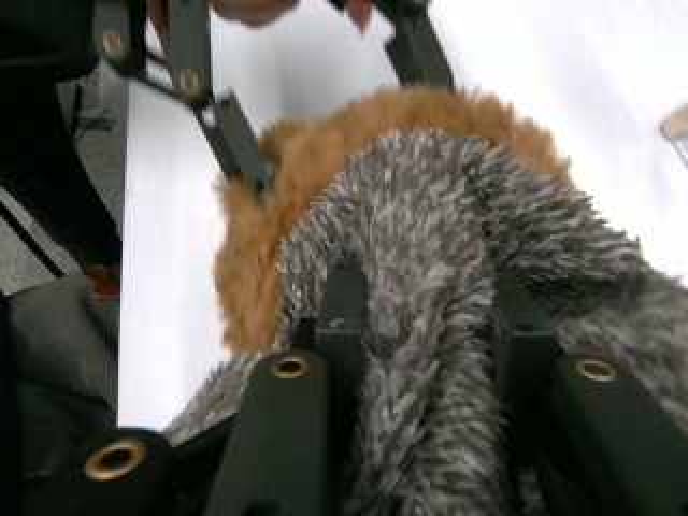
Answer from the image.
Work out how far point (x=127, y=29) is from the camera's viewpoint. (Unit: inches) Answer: 5.5 inches
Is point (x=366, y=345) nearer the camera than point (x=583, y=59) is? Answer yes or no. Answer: Yes
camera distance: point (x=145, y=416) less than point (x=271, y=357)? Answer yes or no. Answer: No
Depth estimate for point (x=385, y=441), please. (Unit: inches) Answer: 2.6 inches
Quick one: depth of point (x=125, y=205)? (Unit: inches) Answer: 11.0 inches
